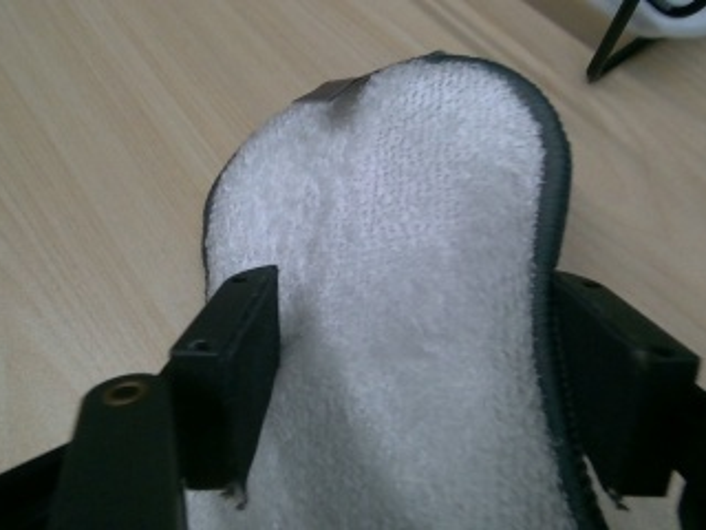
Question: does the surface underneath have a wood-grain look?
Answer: yes, light wood grain

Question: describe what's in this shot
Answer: A fuzzy, pale grey fabric piece with a rounded end and dark edging sits between two black gripper jaws over a light wood-grain surface, with part of a white object and a thin black leg at the top right.

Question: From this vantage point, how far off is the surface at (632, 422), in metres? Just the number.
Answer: 0.065

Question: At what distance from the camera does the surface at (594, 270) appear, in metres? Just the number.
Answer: 0.135

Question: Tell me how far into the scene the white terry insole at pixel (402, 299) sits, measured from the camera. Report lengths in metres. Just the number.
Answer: 0.093

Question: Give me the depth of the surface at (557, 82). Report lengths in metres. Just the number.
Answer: 0.163

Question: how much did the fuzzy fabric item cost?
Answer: can't tell from the photo

